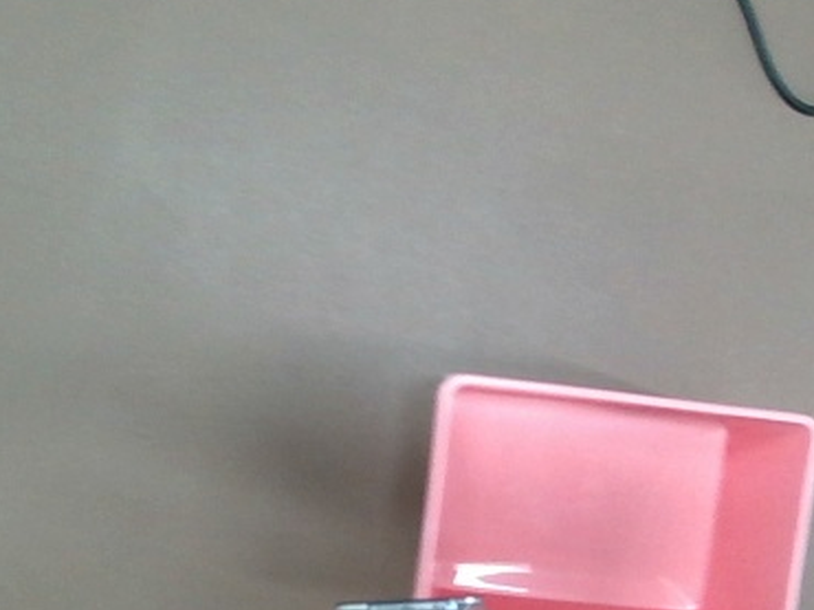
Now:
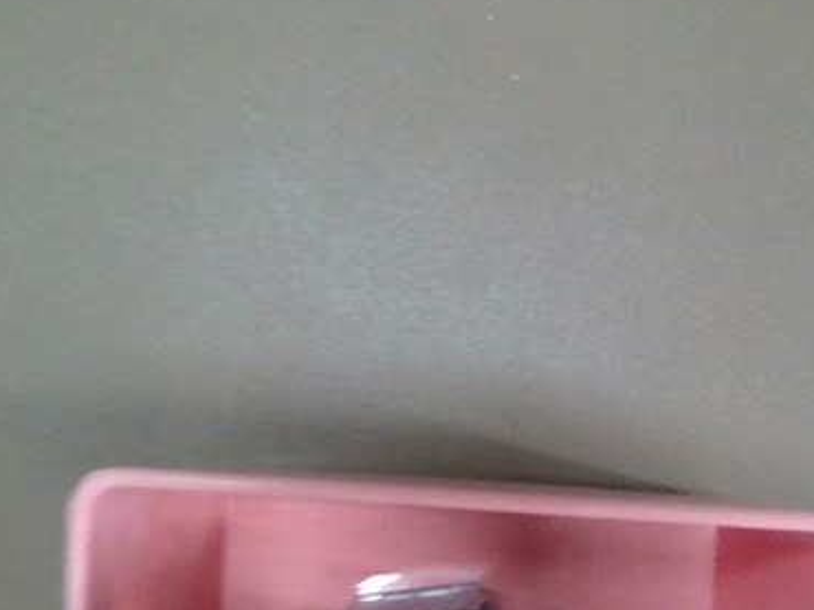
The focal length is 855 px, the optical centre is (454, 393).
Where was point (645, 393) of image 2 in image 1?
[689, 353]
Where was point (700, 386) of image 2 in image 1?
[720, 351]
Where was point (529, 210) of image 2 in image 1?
[632, 244]
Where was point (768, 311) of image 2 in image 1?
[761, 311]
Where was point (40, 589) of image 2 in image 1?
[329, 450]
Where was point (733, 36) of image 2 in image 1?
[753, 153]
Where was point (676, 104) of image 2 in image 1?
[719, 189]
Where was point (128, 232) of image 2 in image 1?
[398, 240]
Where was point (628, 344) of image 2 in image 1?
[682, 325]
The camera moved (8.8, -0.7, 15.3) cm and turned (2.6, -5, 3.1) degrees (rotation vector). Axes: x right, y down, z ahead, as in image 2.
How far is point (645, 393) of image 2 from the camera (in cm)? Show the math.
Same point in image 1: (689, 353)
Lens distortion: small
Without the rotation = (689, 353) rotated by (-2.6, 5, -3.1) degrees = (769, 376)
Disparity in x = 769 − 645 = 124 px
Pixels from centre = 769 − 454 = 315 px
Depth = (focal length × move right − pixels from centre × move ahead) / disparity = (855 × 8.8 − 315 × 15.3) / 124 = (7524 − 4819.5) / 124 = 2704.5 / 124 = 21.8 cm
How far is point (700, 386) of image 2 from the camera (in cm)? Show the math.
Same point in image 1: (720, 351)
Lens distortion: small
Without the rotation = (720, 351) rotated by (-2.6, 5, -3.1) degrees = (802, 372)
Disparity in x = 802 − 700 = 102 px
Pixels from centre = 802 − 454 = 348 px
Depth = (focal length × move right − pixels from centre × move ahead) / disparity = (855 × 8.8 − 348 × 15.3) / 102 = (7524 − 5324.4) / 102 = 2199.6 / 102 = 21.6 cm
